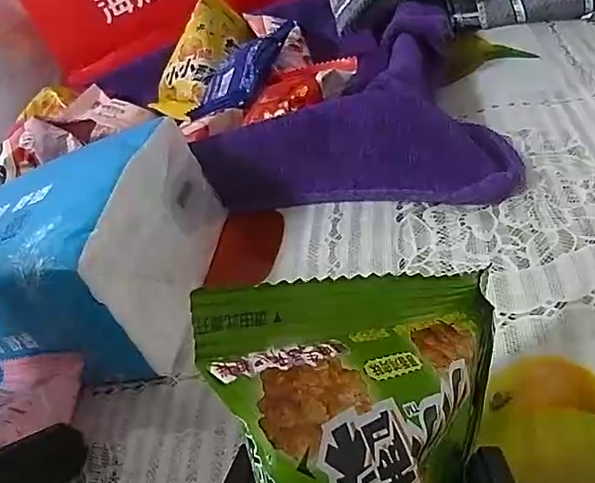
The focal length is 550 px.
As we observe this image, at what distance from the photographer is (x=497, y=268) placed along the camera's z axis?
16.1 cm

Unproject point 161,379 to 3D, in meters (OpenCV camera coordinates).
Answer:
(-0.048, 0.046, 0.183)

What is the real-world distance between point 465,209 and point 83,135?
23.6cm

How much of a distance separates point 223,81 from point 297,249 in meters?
0.139

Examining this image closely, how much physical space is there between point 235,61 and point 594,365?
0.246 meters

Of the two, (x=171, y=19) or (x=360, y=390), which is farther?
(x=171, y=19)

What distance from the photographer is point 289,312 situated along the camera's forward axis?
0.302 ft

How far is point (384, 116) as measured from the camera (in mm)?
195

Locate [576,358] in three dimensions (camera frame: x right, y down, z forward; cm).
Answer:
(7.1, 2.9, 12.6)

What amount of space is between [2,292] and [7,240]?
2.1 cm

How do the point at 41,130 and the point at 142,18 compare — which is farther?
the point at 142,18

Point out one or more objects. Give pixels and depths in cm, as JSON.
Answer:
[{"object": "upright green snack packet", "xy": [362, 427], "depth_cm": 8.1}]

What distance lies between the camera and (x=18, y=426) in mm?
167

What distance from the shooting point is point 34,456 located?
0.150m

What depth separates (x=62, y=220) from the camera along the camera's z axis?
0.172 meters

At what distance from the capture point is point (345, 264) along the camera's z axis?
0.189 metres

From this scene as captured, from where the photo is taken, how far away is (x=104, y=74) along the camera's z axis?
0.443 meters
